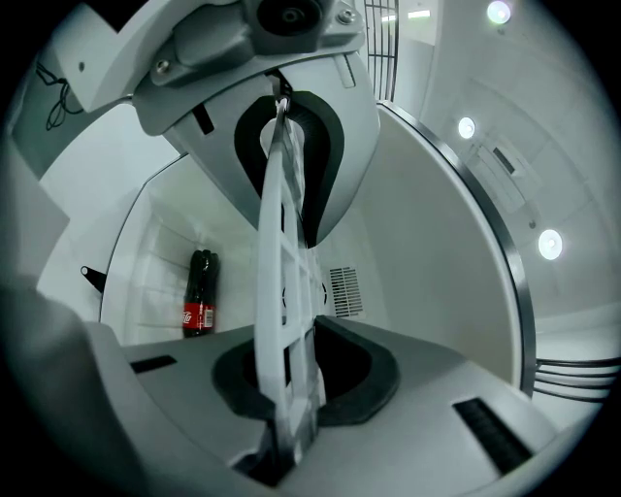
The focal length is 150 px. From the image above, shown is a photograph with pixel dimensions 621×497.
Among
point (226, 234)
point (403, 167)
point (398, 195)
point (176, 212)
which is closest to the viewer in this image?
point (403, 167)

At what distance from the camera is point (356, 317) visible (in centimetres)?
22.4

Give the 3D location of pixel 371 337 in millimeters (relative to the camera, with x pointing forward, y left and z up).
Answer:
(67, -32, -48)

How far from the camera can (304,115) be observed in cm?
6.2

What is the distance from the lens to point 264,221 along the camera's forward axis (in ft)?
0.222

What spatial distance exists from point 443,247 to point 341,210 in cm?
8.7

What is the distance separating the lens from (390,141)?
0.130m

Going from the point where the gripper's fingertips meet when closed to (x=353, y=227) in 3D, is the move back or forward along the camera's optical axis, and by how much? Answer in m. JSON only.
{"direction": "forward", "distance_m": 0.182}

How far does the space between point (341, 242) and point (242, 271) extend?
21.4 centimetres

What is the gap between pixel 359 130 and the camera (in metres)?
0.061

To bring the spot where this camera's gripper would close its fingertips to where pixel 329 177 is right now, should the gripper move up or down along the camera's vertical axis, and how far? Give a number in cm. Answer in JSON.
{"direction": "up", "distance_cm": 9.1}

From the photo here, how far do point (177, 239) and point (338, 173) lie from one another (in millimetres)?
324

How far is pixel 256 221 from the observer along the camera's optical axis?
0.087 meters

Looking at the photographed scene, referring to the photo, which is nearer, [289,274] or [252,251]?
[289,274]

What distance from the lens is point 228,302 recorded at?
0.269m

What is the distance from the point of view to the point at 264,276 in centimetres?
5.6

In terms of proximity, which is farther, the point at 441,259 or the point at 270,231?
the point at 441,259

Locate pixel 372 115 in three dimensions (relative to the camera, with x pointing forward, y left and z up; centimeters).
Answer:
(5.5, -3.1, 6.6)

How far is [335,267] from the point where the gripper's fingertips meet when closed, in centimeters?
16.9

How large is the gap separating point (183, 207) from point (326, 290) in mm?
318

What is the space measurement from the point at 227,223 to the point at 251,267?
0.116 m

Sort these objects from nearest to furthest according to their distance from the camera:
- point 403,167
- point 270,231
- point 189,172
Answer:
point 270,231, point 403,167, point 189,172

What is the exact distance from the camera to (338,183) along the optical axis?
0.258ft

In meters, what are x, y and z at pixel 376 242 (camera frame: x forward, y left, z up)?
(0.236, -0.114, 0.007)

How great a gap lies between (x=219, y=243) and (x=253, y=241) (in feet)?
0.306

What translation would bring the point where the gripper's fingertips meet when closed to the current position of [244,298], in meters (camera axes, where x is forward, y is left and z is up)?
(0.162, 0.125, -0.052)

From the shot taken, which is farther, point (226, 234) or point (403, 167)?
point (226, 234)
